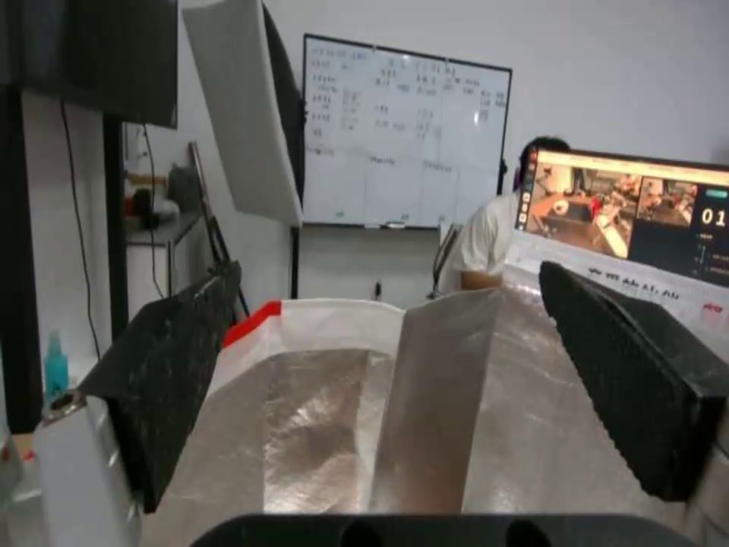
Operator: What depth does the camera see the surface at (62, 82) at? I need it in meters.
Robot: 0.622m
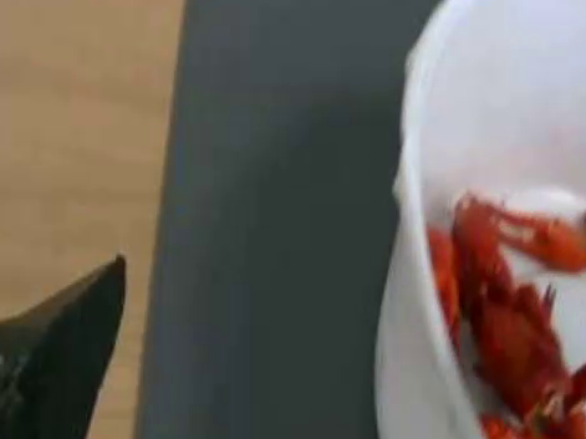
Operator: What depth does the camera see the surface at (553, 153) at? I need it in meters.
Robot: 0.276m
